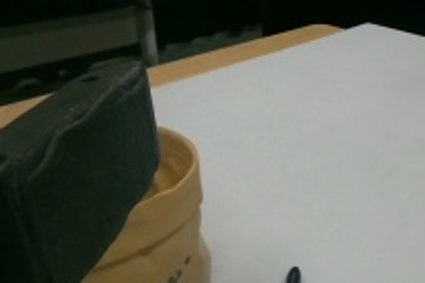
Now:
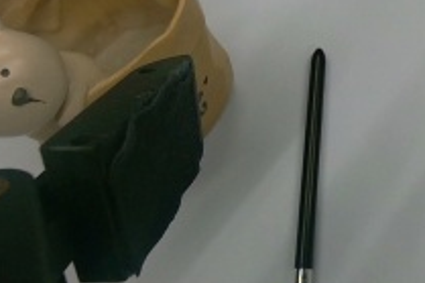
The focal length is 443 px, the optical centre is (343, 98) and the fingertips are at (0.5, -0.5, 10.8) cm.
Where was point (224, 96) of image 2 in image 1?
out of view
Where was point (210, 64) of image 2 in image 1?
[195, 245]
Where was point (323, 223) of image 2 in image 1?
out of view
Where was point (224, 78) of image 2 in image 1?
[203, 271]
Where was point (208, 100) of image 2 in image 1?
out of view
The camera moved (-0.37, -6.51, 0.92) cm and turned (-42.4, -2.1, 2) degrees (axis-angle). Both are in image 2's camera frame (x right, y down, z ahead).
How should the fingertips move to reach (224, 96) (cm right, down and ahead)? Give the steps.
Match in image 1: out of view, so can't triangulate
Estimated depth ≈ 19.9 cm
Right of the camera = (x - centre x) * depth / focal length = (224 - 343) * 19.9 / 443 = -5.3 cm
Down from the camera = (y - centre y) * depth / focal length = (96 - 98) * 19.9 / 443 = -0.1 cm
Offset = (right, down, depth) - fingertips = (-5.3, -0.1, 19.9) - (0.5, -0.5, 10.8) = (-5.8, 0.4, 9.1) cm
Would the fingertips close on that exact spot? no
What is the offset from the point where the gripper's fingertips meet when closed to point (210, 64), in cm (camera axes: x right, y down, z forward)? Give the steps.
Match in image 1: (195, 245)
Lens distortion: small
Corrected for the turn = (195, 245) rotated by (42.4, 2.1, -2) degrees = (208, -94)
Shift in y = -94 - 64 = -158 px
Pixels from centre = -94 - 98 = -192 px
Depth = (focal length * move down - pixels from centre * move ahead) / shift = (443 * (-6.51) - (-192) * 0.92) / (-158) = (-2883.93 - (-176.64)) / (-158) = -2707.29 / (-158) = 17.1 cm
Right of the camera = (x - centre x) * depth / focal length = (210 - 343) * 17.1 / 443 = -5.1 cm
Down from the camera = (y - centre y) * depth / focal length = (64 - 98) * 17.1 / 443 = -1.3 cm
Offset = (right, down, depth) - fingertips = (-5.1, -1.3, 17.1) - (0.5, -0.5, 10.8) = (-5.6, -0.8, 6.3) cm
Would the fingertips close on that exact spot? no
